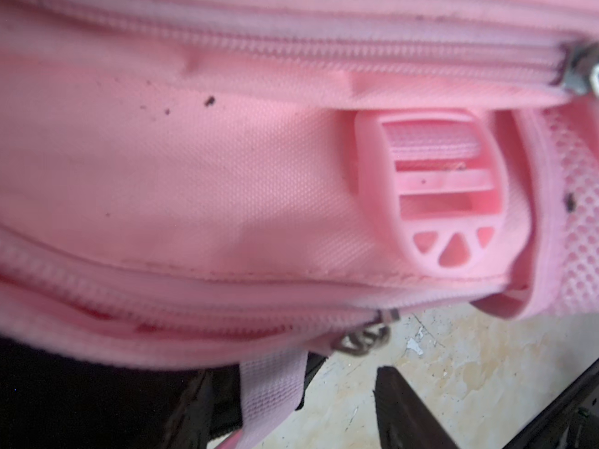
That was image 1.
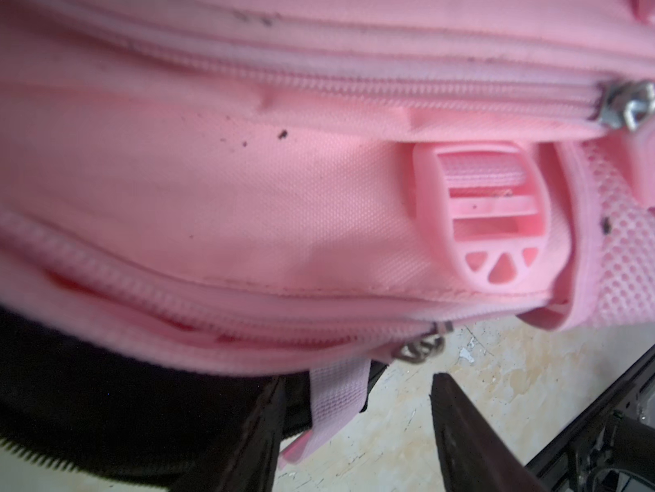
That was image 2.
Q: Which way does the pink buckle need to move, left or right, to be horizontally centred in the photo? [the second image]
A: left
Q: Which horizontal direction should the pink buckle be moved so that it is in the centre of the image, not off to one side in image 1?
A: left
